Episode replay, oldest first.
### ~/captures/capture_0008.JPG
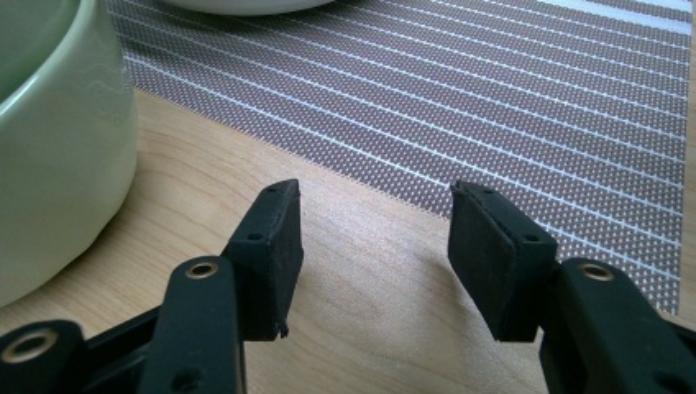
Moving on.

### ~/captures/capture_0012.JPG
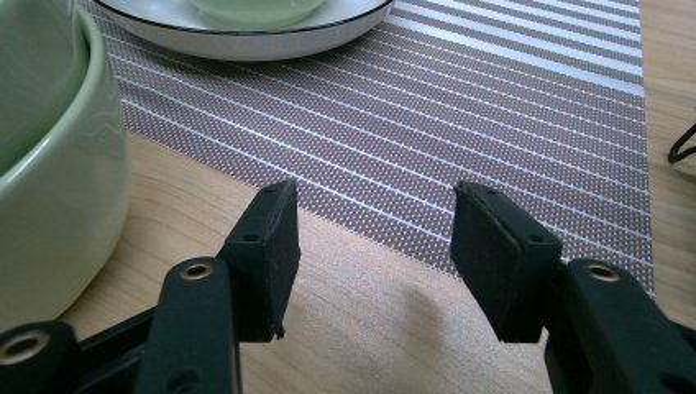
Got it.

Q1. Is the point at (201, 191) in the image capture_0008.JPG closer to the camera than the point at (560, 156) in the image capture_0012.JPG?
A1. yep

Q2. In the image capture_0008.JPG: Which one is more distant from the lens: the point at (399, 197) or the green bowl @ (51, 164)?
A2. the point at (399, 197)

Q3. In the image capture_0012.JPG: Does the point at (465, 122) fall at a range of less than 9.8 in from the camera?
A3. yep

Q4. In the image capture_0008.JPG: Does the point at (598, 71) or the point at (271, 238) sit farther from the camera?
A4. the point at (598, 71)

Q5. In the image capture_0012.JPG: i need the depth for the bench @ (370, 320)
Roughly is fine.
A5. 4 in

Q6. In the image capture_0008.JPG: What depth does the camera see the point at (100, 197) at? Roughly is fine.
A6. 4 in

